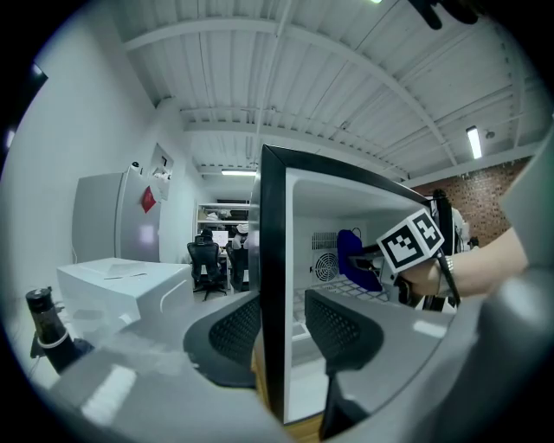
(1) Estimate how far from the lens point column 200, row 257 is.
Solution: 1858 mm
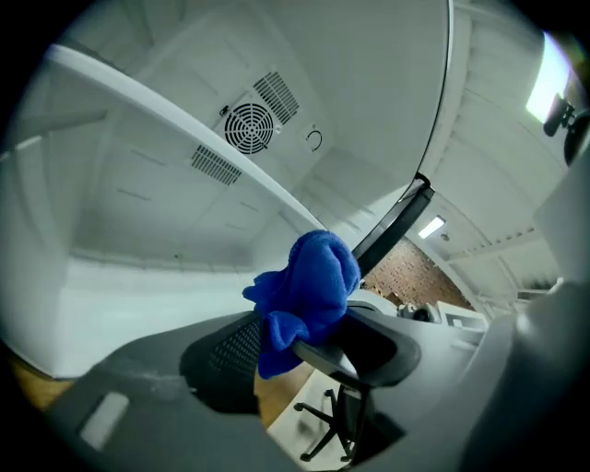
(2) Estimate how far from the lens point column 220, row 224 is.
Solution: 275 mm
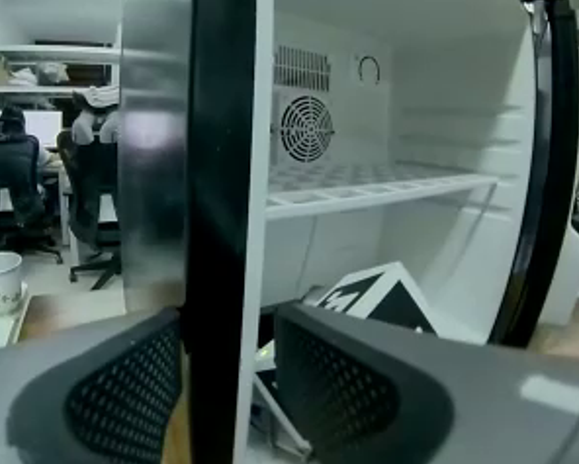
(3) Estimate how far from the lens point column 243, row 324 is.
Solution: 121 mm
